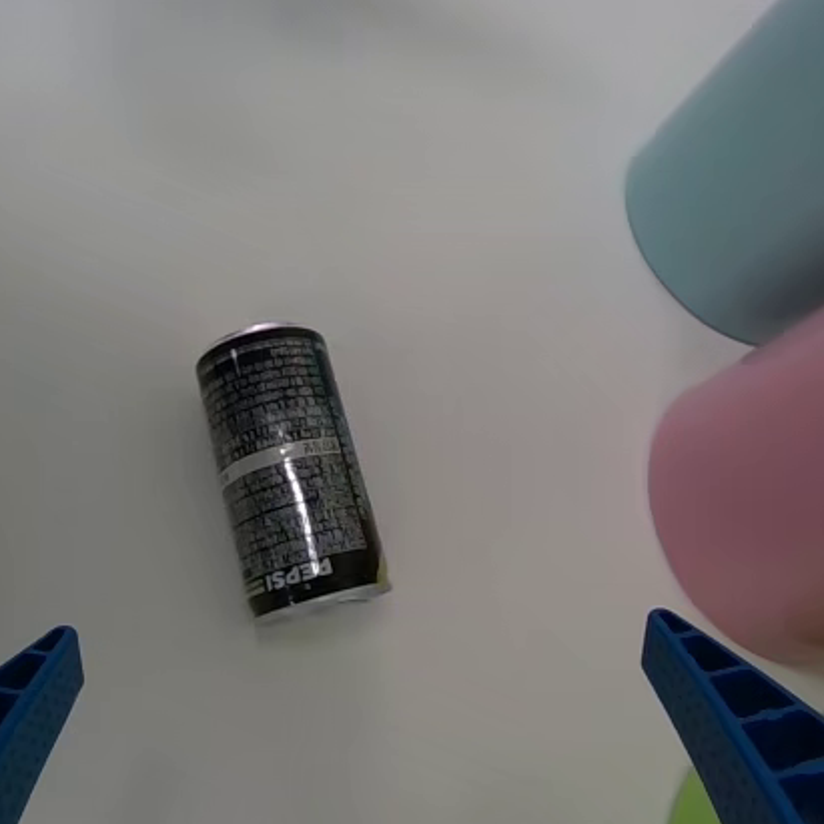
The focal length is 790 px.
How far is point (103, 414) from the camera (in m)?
0.31
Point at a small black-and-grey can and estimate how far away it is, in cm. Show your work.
Location: (289, 474)
Edge pixels: (255, 327), (321, 602)
Size in pixels = √((321 − 255)² + (602 − 327)²) = 283 px
Actual size ≈ 10.1 cm
Distance = focal length × actual size / size in pixels = 790 × 10.1 / 283 = 28.2 cm
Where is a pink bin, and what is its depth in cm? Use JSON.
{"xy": [764, 490], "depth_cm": 31.7}
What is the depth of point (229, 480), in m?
0.28
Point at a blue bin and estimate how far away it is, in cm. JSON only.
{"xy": [754, 169], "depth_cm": 36.9}
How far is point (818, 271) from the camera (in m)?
0.38
